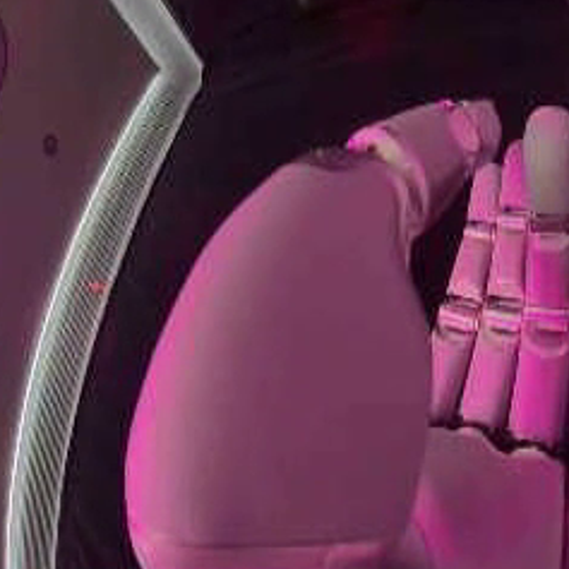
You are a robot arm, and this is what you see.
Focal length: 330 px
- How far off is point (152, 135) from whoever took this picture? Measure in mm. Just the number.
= 1827
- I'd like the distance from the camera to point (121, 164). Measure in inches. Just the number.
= 66.9
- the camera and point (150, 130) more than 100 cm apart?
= yes
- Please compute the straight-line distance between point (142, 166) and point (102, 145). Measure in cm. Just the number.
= 25.2
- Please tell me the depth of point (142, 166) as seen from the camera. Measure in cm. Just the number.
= 177.8
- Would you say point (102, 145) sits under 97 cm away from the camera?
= no
